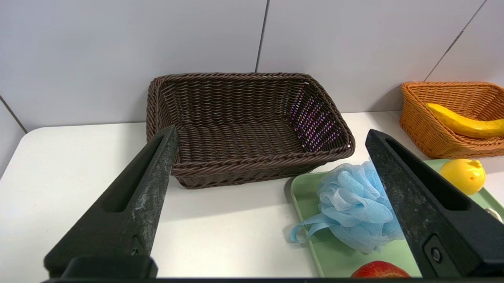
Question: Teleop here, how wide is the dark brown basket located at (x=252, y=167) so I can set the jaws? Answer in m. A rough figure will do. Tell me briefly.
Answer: Close to 0.19 m.

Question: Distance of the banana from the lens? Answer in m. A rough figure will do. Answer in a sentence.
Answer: The banana sits about 0.55 m away.

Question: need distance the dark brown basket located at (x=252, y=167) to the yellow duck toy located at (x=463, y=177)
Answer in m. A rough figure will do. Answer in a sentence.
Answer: It comes to 0.30 m.

